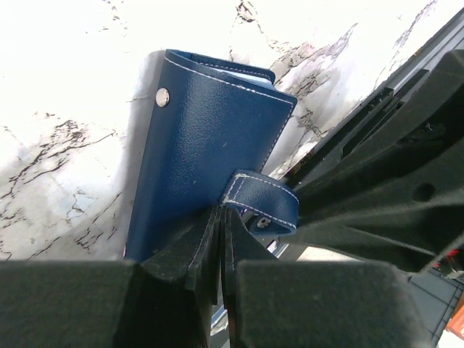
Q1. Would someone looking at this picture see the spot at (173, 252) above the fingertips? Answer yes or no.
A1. No

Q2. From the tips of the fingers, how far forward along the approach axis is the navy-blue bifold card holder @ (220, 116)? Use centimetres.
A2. 1.0

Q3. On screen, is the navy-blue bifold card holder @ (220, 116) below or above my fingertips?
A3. Above

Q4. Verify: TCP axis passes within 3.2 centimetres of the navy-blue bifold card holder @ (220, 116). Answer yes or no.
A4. No

